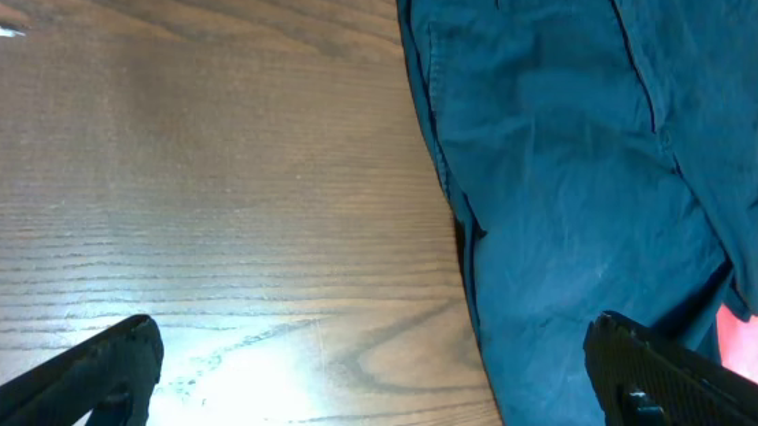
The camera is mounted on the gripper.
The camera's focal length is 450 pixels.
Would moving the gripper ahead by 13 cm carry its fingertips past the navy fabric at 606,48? nope
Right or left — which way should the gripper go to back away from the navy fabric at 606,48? left
